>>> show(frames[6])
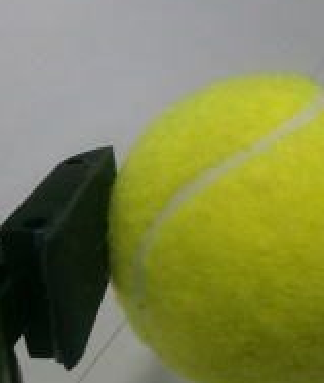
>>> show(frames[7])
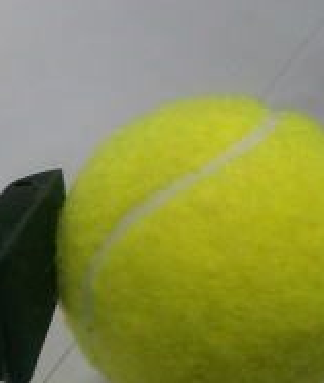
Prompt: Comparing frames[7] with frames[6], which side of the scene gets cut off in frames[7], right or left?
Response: left

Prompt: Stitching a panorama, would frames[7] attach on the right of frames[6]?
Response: yes

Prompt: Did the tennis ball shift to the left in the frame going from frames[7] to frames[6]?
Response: no

